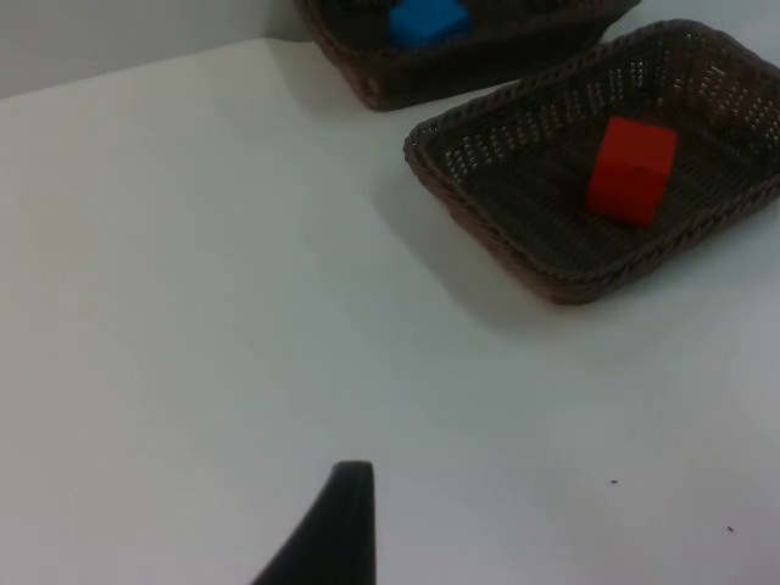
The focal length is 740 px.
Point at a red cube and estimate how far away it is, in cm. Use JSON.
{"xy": [630, 171], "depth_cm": 51.1}
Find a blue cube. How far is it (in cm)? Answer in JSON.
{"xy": [427, 18], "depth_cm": 63.2}
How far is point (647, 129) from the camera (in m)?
0.532
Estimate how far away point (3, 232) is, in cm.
57.5
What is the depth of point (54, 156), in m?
0.633
